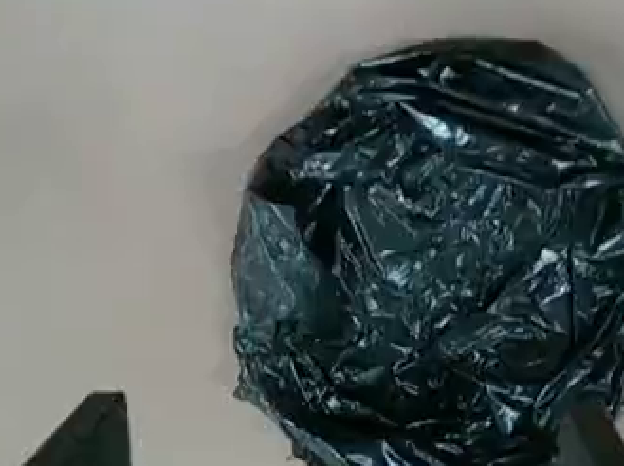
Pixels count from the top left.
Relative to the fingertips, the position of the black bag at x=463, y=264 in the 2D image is higher.
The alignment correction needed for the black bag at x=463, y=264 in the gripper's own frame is 5.9 centimetres right and 7.2 centimetres down.
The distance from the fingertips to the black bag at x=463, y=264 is 40.9 centimetres.
